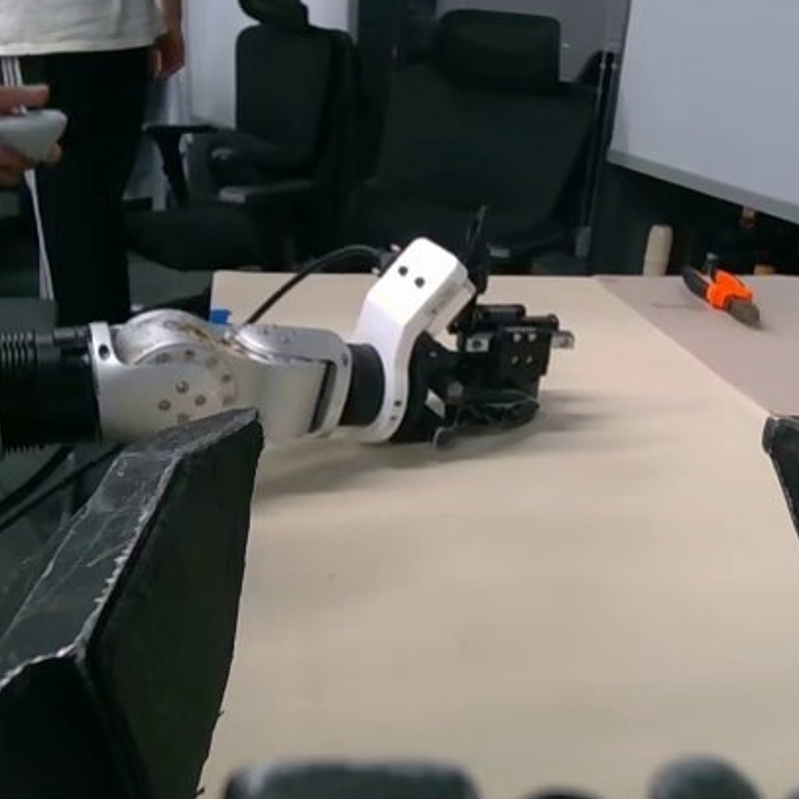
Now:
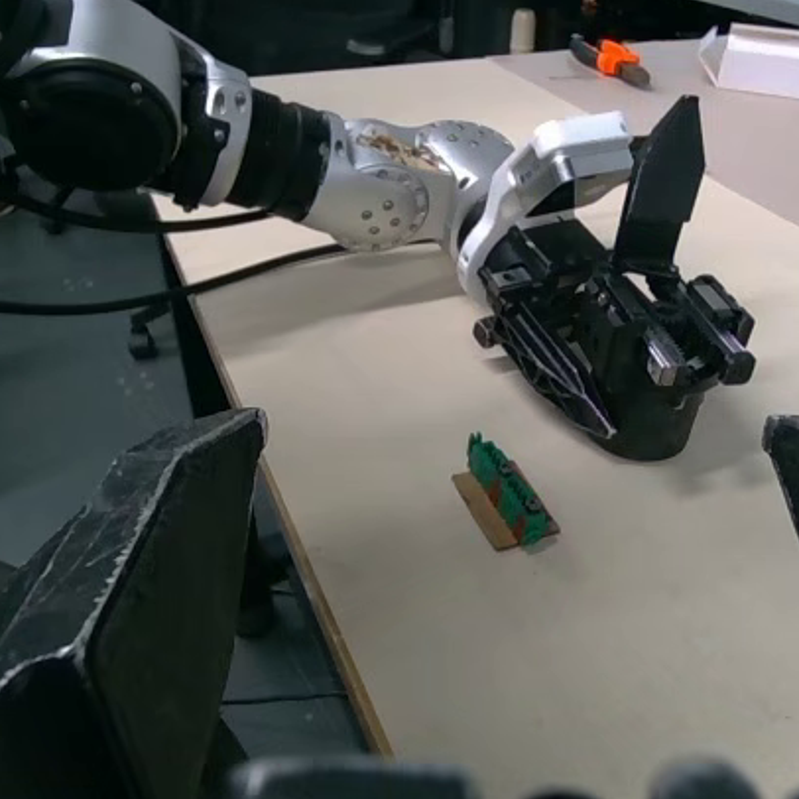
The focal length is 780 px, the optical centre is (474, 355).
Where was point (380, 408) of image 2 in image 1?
[315, 692]
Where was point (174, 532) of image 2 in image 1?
on the gripper
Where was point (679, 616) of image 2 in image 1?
out of view
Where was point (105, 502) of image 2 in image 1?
on the gripper
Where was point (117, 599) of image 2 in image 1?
on the gripper
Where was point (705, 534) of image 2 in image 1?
out of view
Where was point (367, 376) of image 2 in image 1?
[316, 644]
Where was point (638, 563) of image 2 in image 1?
out of view
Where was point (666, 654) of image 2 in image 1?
out of view
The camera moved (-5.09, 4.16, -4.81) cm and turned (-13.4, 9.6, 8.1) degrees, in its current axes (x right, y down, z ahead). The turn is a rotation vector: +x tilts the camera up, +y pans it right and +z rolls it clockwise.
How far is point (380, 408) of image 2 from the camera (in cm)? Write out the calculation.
Match in image 1: (315, 692)
Lens distortion: small
Without the rotation = (315, 692) rotated by (13.4, -9.6, -8.1) degrees = (226, 529)
Shift in x = 226 − 380 = -154 px
Pixels from centre = 226 − 474 = -248 px
Depth = (focal length × move right − pixels from centre × move ahead) / shift = (780 × (-5.09) − (-248) × (-4.81)) / (-154) = (-3970.2 − 1192.88) / (-154) = -5163.08 / (-154) = 33.5 cm
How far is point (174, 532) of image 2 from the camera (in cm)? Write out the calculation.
Match in image 1: it moves with the camera, so can't triangulate
Estimated depth ≈ 7.1 cm
